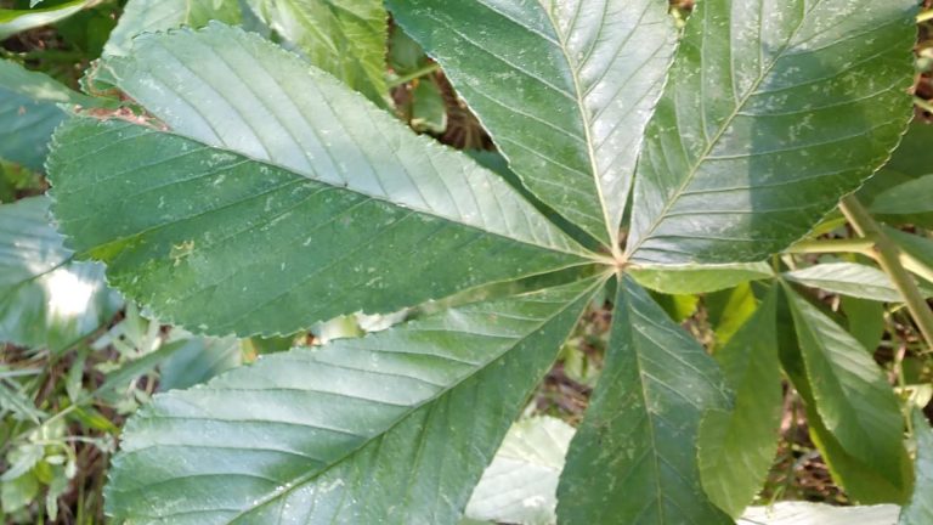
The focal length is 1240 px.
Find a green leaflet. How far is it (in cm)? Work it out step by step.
Pixel: (278, 196)
Edge pixels: (56, 148), (584, 261)
Apparent size = sqrt((584 - 56)^2 + (261 - 148)^2) = 540 px
Physical size: about 16.7 cm
Distance = focal length * physical size / apparent size = 1240 * 16.7 / 540 = 38.3 cm
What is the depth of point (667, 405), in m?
0.388
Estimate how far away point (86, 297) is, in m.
0.520
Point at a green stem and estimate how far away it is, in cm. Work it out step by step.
Pixel: (833, 247)
Edge pixels: (787, 248), (874, 246)
Apparent size = sqrt((874 - 787)^2 + (248 - 246)^2) = 87 px
Physical size: about 3.1 cm
Distance = focal length * physical size / apparent size = 1240 * 3.1 / 87 = 44.2 cm
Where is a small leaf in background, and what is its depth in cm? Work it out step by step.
Pixel: (750, 417)
Edge pixels: (728, 512), (772, 291)
Apparent size = sqrt((772 - 728)^2 + (512 - 291)^2) = 225 px
Physical size: about 8.9 cm
Distance = focal length * physical size / apparent size = 1240 * 8.9 / 225 = 49.0 cm
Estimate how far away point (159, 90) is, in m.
0.386
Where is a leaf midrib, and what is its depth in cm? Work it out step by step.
Pixel: (361, 193)
Edge pixels: (88, 117), (601, 259)
Apparent size = sqrt((601 - 88)^2 + (259 - 117)^2) = 532 px
Physical size: about 17.2 cm
Distance = focal length * physical size / apparent size = 1240 * 17.2 / 532 = 40.1 cm
